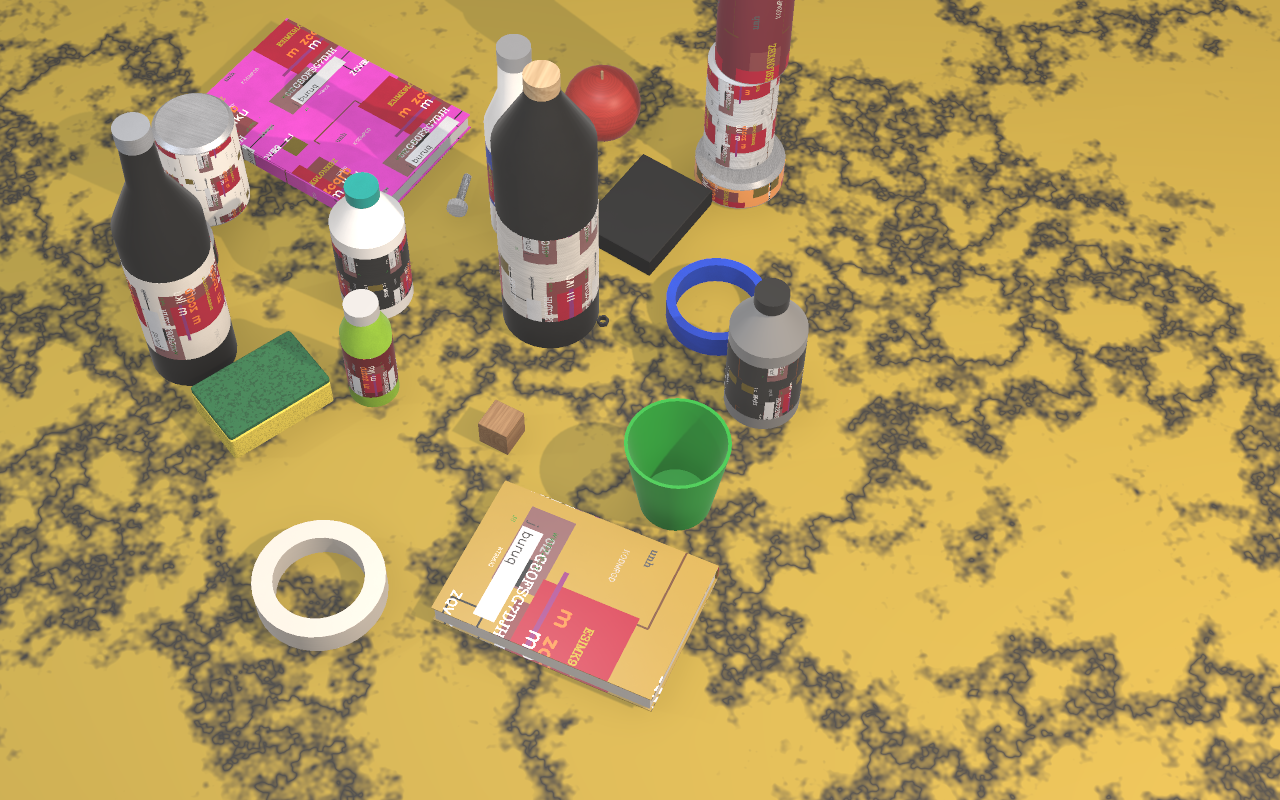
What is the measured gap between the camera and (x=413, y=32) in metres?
2.10

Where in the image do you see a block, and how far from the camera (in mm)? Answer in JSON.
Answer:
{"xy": [501, 427], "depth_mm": 1796}

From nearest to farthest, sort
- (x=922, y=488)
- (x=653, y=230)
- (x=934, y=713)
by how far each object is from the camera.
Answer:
(x=934, y=713) → (x=922, y=488) → (x=653, y=230)

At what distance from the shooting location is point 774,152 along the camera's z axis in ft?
6.45

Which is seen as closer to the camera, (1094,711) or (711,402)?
(1094,711)

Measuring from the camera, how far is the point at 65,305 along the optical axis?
6.234 ft

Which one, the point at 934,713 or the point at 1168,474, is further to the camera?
the point at 1168,474

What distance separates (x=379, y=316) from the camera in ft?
5.79

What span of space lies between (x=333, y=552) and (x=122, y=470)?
0.673ft

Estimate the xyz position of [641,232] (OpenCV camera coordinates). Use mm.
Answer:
(1, -155, 1927)

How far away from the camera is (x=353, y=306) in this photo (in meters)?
1.75

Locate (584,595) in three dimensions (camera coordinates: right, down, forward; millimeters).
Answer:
(-46, 160, 1714)

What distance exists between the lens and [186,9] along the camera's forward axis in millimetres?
2110

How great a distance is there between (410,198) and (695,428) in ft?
1.32

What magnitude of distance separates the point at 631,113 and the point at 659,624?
1.752ft

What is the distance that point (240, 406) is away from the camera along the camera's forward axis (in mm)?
1797

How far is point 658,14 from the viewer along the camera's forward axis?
6.932 feet

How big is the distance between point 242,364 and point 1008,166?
0.75 meters
